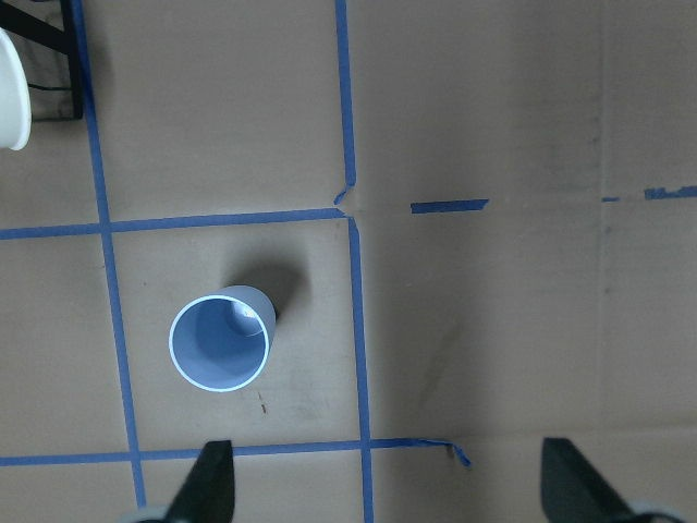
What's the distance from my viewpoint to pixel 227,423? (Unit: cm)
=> 51.7 cm
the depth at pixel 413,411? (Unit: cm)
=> 51.2 cm
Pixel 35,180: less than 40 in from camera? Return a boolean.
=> true
